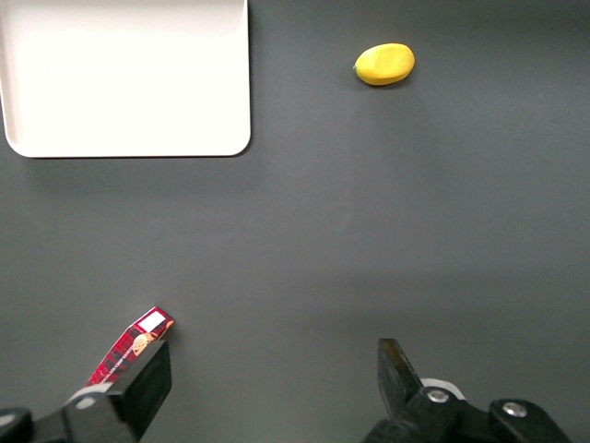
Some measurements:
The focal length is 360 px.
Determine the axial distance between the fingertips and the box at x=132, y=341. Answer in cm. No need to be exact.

Estimated 34 centimeters.

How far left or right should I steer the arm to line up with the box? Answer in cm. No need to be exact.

Close to 23 centimeters left.

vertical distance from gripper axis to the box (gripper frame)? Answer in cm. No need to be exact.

It's 17 centimeters down.

